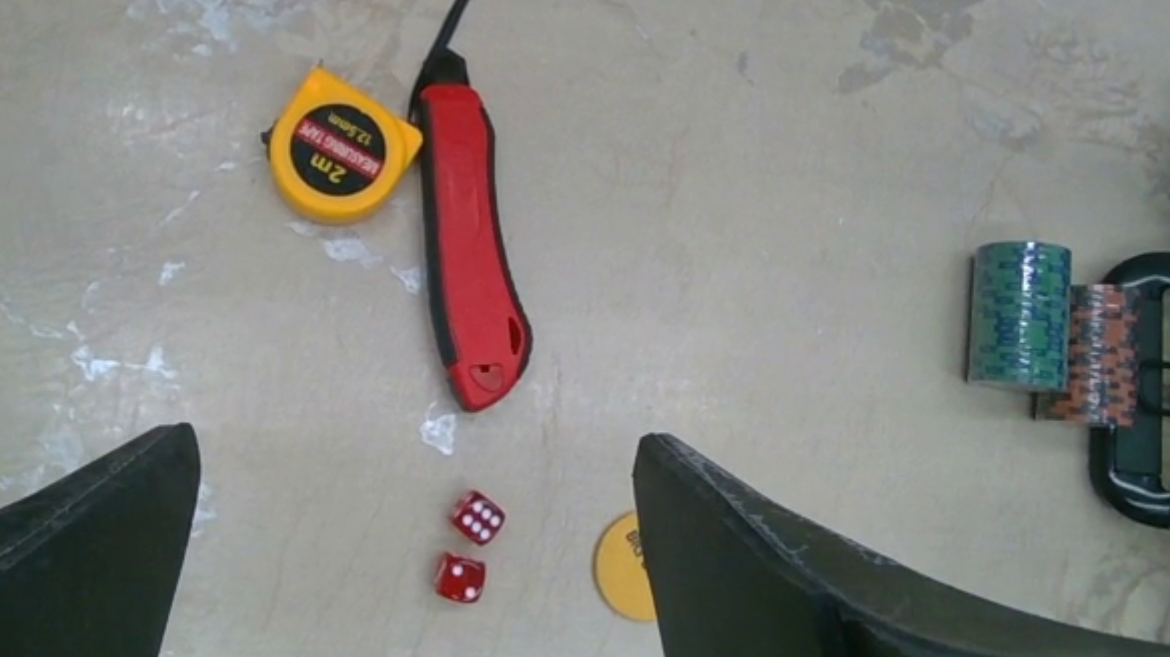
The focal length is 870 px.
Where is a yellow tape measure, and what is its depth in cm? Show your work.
Location: (343, 147)
Endpoints: (280, 119), (392, 193)
Apparent span = √((392 − 280)² + (193 − 119)²) = 134 px
Real span ≈ 5.6 cm
Distance = focal length × real span / apparent span = 870 × 5.6 / 134 = 36.4 cm
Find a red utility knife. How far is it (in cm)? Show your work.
Location: (479, 319)
Endpoints: (436, 41), (493, 403)
Apparent span = √((493 − 436)² + (403 − 41)²) = 366 px
Real span ≈ 16.6 cm
Distance = focal length × real span / apparent span = 870 × 16.6 / 366 = 39.5 cm
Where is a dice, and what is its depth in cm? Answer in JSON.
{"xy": [479, 517], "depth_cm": 36.4}
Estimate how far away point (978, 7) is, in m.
0.458
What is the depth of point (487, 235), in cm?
37.3
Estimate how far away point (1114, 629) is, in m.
0.430
